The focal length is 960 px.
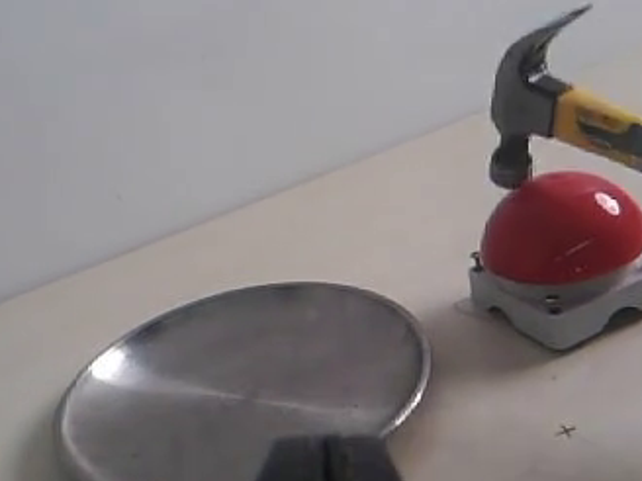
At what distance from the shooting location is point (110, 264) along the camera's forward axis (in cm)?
72.7

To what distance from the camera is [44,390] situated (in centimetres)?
57.6

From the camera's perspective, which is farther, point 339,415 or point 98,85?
point 98,85

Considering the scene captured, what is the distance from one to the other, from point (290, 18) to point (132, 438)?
382mm

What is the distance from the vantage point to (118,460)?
48.4 cm

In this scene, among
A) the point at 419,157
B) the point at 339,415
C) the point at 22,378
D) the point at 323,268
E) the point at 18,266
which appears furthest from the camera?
the point at 419,157

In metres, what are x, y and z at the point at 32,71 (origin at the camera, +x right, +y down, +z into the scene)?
(-0.197, -0.116, 0.662)

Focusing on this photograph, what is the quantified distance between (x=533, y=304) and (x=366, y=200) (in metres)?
0.256

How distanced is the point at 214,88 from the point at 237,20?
5.4cm

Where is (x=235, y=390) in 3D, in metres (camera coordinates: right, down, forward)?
(-0.047, 0.082, 0.526)

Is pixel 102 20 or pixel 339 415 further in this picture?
pixel 102 20

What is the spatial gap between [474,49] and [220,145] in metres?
0.259

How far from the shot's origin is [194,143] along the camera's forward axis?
74.6cm

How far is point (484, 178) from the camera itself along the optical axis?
741 millimetres

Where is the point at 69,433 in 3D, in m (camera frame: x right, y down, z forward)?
(-0.131, 0.101, 0.504)

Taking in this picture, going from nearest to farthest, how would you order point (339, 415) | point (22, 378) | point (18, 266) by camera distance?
point (339, 415)
point (22, 378)
point (18, 266)

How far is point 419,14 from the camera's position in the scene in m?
0.818

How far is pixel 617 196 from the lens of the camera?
51.8 cm

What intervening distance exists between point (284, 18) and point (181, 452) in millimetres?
389

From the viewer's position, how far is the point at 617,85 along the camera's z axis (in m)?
0.878

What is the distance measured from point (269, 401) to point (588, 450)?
167mm

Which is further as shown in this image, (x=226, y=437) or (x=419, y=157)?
(x=419, y=157)

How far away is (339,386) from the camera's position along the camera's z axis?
0.509 m
